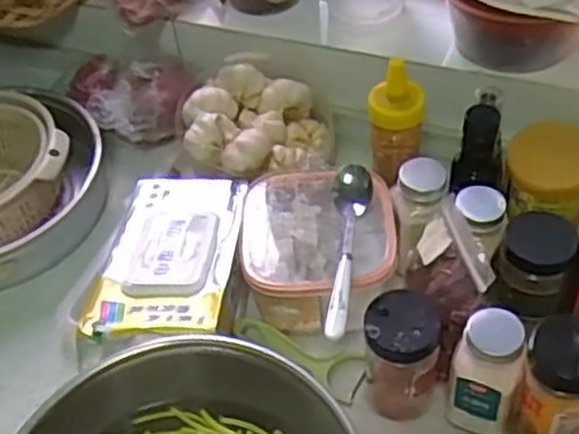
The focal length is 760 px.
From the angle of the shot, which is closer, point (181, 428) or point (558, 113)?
point (181, 428)

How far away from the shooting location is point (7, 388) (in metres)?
0.702

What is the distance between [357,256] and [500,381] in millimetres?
205

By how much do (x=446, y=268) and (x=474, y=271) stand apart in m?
0.046

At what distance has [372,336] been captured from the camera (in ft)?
1.860

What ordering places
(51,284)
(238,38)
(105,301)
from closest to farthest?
(105,301), (51,284), (238,38)

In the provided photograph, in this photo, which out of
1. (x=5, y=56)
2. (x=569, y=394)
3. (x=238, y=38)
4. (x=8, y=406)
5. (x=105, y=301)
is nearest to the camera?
(x=569, y=394)

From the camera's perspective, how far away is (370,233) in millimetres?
732

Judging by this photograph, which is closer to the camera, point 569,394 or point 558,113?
point 569,394

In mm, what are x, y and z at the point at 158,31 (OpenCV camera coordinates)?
(-155, -220, 900)

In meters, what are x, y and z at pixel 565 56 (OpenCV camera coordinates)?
(0.277, -0.162, 0.759)

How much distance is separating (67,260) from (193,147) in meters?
0.175

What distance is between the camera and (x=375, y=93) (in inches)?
27.49

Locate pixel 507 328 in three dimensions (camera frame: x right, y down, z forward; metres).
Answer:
(0.160, 0.082, 0.555)

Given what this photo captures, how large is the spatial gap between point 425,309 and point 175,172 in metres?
0.377

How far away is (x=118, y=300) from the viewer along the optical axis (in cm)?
63.1

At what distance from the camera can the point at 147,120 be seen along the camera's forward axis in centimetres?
83.6

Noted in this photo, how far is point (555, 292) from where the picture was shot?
631 millimetres

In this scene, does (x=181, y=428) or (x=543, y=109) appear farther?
(x=543, y=109)

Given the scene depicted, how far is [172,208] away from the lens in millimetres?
742

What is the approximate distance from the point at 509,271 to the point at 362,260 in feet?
0.473

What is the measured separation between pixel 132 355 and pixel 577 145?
16.07 inches

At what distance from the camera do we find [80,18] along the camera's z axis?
94.6 cm
